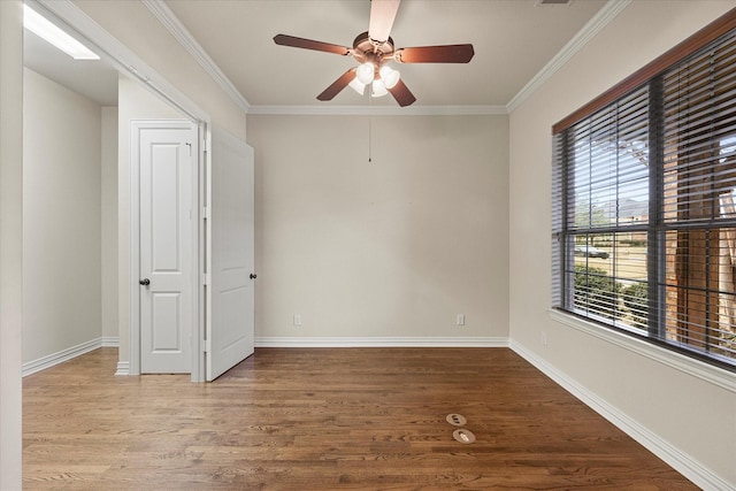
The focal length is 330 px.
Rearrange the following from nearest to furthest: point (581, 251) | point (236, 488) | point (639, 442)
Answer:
point (236, 488), point (639, 442), point (581, 251)

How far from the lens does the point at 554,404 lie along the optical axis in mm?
2529

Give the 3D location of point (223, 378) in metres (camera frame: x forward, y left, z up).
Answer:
(3.03, 1.34, -1.23)

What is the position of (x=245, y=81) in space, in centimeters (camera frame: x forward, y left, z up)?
(331, 124, 166)

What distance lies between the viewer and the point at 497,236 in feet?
12.9

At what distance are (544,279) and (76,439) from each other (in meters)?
3.81

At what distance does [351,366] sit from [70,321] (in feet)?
10.2

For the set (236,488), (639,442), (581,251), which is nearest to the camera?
(236,488)

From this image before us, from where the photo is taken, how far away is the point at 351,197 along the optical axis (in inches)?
155

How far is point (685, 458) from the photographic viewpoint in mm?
1766

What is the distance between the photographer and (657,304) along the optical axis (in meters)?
2.02

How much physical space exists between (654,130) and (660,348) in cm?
131

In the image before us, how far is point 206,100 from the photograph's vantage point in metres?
2.99

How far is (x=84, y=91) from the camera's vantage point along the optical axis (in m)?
3.62

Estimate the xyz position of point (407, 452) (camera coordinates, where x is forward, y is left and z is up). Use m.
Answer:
(1.95, -0.24, -1.23)

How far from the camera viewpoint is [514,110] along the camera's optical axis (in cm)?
378

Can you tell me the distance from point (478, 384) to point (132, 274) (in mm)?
3342

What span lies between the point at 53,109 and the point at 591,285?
5.43m

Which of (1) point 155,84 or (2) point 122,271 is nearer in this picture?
(1) point 155,84

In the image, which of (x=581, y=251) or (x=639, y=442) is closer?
(x=639, y=442)

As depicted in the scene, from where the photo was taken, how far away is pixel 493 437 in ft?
6.88

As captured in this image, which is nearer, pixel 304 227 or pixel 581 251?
pixel 581 251

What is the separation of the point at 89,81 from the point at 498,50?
159 inches
